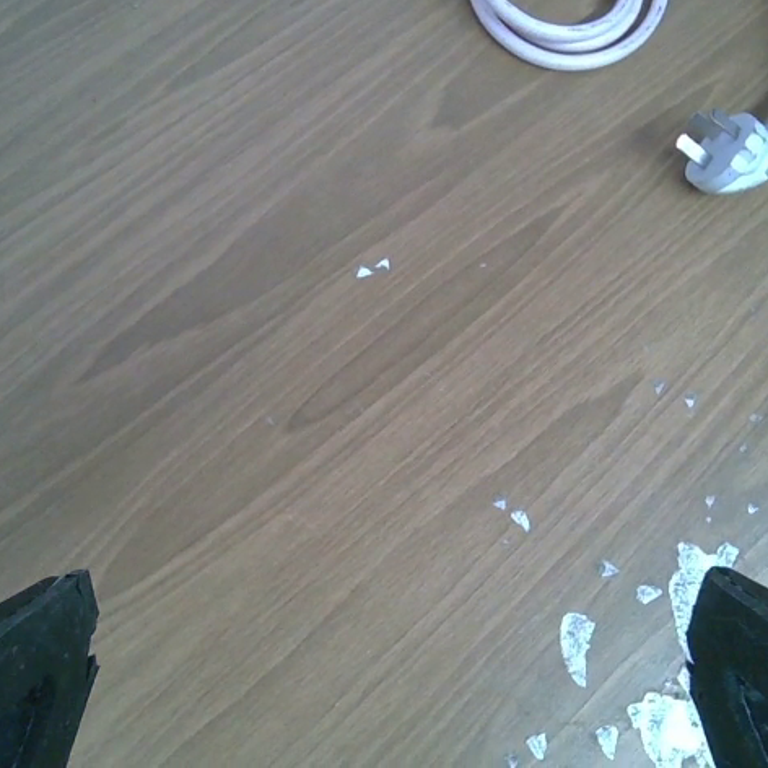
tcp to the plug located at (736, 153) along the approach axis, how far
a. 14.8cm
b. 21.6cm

b

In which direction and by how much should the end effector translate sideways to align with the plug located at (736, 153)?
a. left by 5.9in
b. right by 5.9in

b

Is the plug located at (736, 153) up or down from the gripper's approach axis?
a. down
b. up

b

